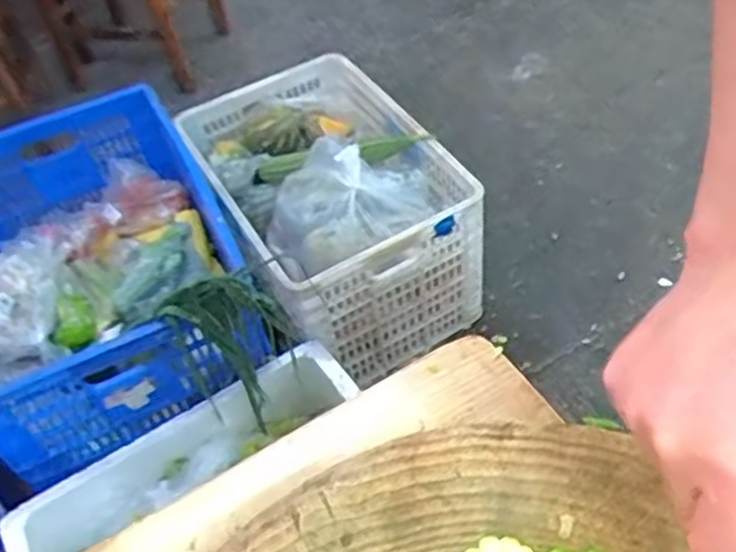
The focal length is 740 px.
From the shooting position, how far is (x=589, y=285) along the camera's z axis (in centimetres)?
157.4

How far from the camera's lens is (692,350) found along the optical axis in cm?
27.8

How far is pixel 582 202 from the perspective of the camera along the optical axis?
1706mm

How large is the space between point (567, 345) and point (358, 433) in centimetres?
97.5

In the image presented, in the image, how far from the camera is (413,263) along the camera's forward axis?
4.288 ft

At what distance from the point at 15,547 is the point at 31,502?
0.084 metres

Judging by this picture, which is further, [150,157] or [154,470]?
[150,157]

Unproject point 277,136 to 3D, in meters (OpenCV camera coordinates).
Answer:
(-0.181, -0.281, 1.502)

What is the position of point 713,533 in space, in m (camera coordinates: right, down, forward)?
(0.129, 0.096, 0.267)

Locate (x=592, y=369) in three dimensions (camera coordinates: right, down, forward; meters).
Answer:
(0.439, 0.184, 1.418)

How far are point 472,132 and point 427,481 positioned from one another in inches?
60.37

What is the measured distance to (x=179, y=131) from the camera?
56.73 inches

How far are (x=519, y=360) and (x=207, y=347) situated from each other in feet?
2.024

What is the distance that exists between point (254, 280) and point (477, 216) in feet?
1.386

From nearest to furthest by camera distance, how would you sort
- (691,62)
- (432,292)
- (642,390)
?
(642,390) → (432,292) → (691,62)

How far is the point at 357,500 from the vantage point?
39.3 cm

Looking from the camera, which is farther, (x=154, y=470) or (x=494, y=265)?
(x=494, y=265)

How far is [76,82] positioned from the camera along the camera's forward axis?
7.245ft

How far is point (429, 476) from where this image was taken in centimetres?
39.8

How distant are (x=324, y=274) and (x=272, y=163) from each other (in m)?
0.362

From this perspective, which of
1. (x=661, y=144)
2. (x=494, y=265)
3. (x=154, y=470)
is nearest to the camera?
(x=154, y=470)

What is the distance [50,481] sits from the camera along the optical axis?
123.1cm

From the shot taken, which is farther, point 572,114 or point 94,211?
point 572,114
